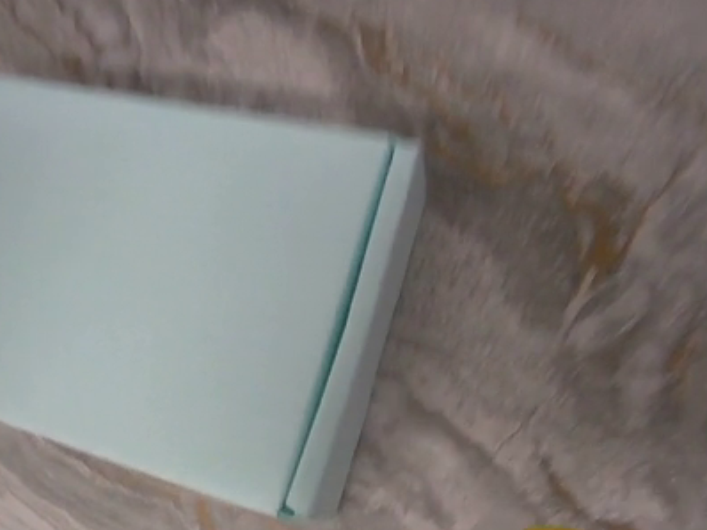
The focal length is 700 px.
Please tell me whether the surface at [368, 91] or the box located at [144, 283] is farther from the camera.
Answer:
The surface at [368, 91].
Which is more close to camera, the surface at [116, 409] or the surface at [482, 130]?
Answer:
The surface at [116, 409].
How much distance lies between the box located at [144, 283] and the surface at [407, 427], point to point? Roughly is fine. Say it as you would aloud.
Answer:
Nine centimetres.
